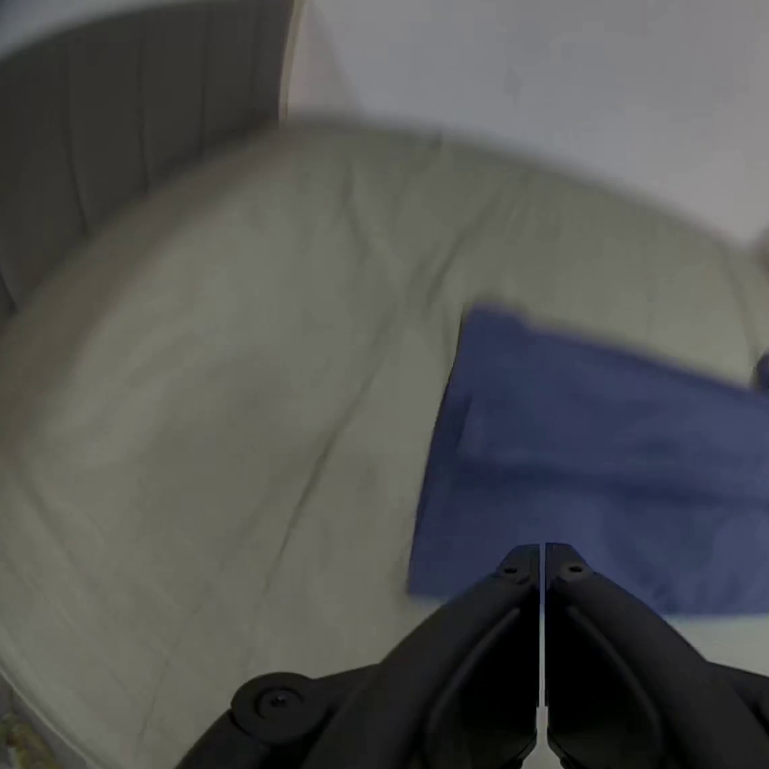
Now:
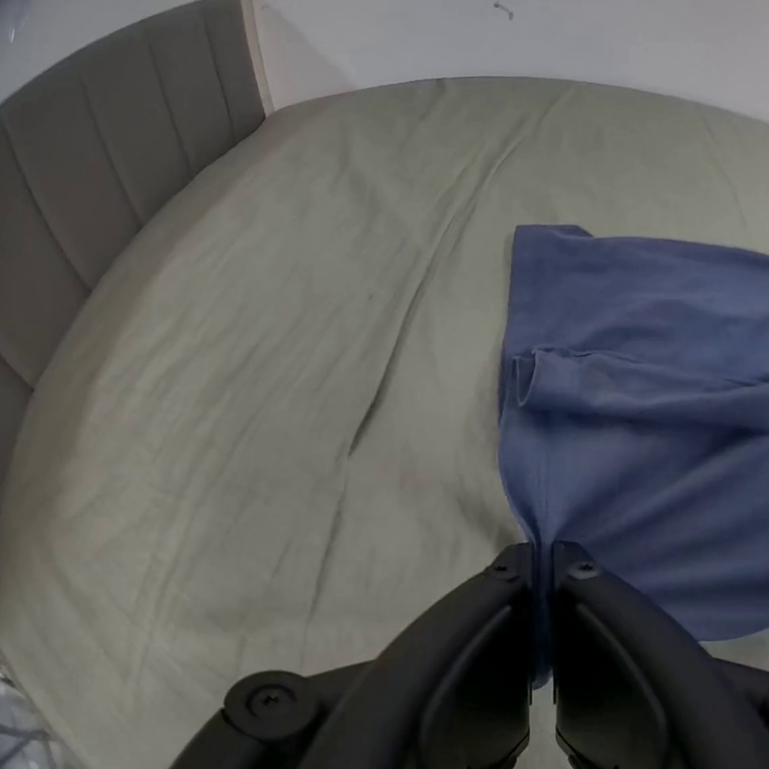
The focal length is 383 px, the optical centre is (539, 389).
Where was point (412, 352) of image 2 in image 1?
[382, 383]
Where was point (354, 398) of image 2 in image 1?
[335, 407]
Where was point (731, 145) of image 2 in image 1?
[668, 253]
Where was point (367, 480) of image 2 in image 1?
[339, 468]
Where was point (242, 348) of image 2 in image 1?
[242, 343]
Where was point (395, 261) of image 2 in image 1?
[377, 306]
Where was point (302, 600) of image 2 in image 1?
[276, 548]
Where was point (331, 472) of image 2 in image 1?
[312, 458]
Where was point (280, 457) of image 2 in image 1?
[270, 439]
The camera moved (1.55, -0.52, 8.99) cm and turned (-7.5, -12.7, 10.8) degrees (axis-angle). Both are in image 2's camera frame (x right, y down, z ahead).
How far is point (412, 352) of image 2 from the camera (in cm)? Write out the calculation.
Same point in image 1: (382, 383)
Lens distortion: too large to triangulate
Depth by eye ≈ 22.6 cm
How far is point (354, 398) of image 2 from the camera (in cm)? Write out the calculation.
Same point in image 1: (335, 407)
Lens distortion: too large to triangulate
Depth by eye ≈ 20.8 cm
